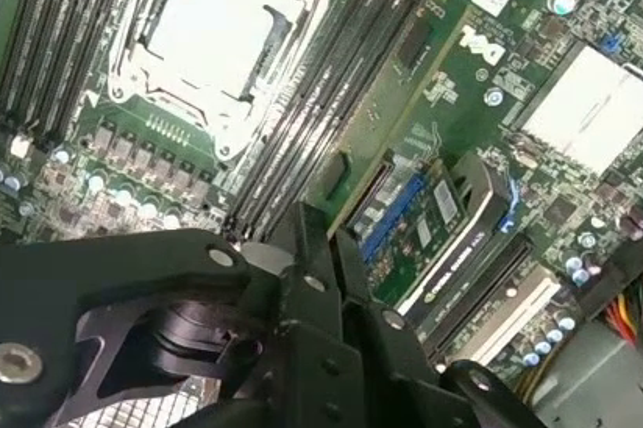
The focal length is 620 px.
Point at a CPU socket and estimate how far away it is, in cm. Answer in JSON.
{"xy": [222, 13], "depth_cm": 25.8}
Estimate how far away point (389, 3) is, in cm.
25.5
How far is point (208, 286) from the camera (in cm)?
11.6
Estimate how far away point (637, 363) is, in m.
0.284
